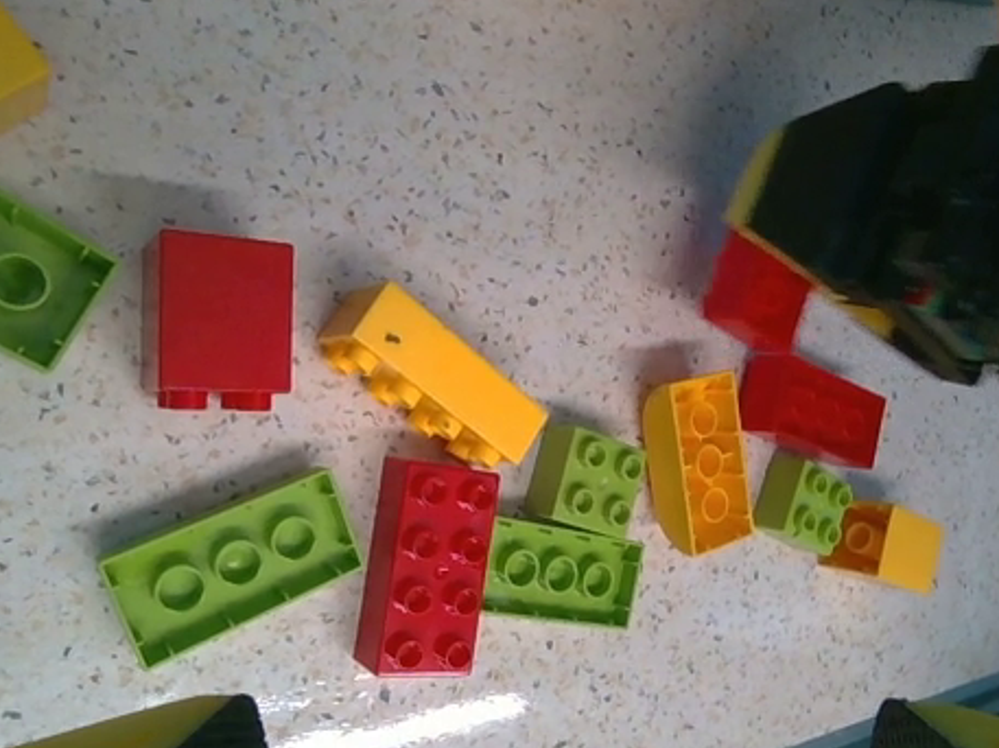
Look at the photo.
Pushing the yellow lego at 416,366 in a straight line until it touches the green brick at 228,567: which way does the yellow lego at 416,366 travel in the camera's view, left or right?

Left.

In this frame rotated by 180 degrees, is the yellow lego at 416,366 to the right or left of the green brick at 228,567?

Left.

